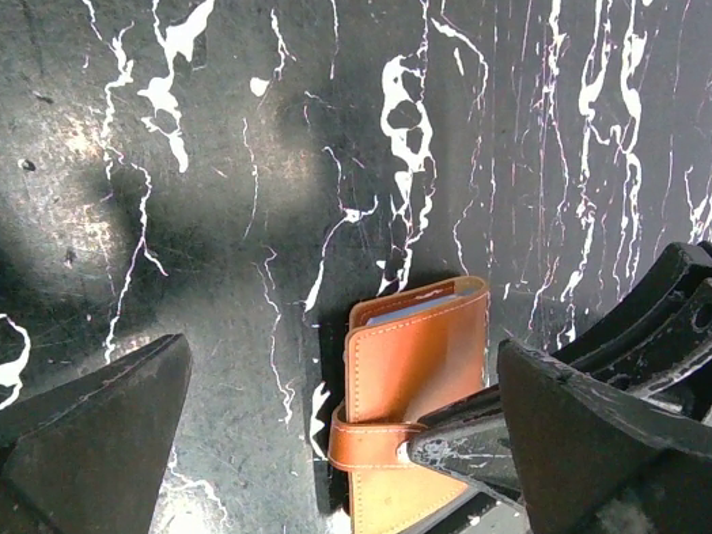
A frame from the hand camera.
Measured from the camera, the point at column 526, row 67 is 24.1 centimetres away.
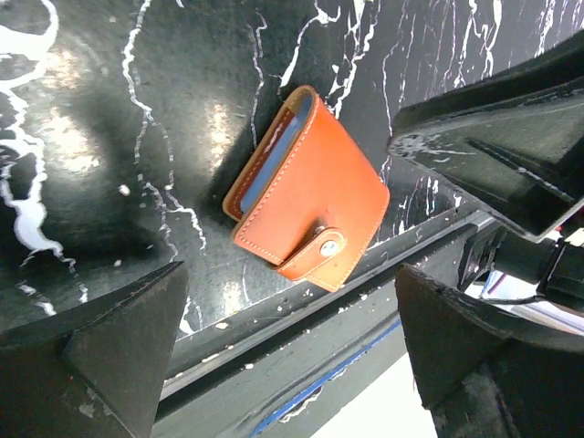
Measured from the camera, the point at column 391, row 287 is 32.1 centimetres away.
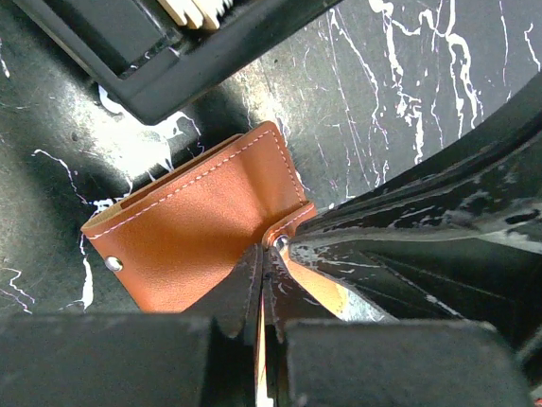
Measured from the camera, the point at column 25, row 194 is 11.8 centimetres away.
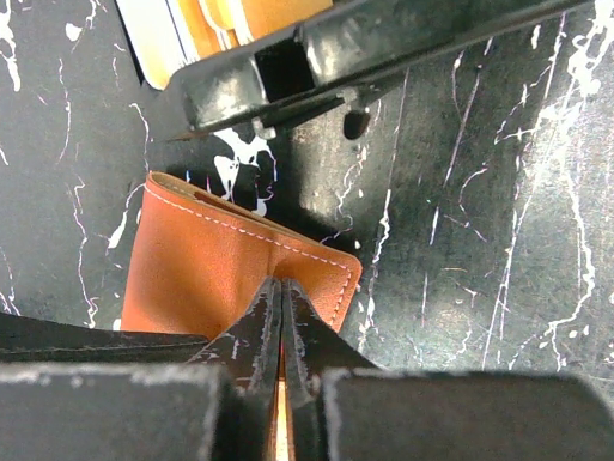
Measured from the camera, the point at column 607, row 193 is 12.7 centimetres away.
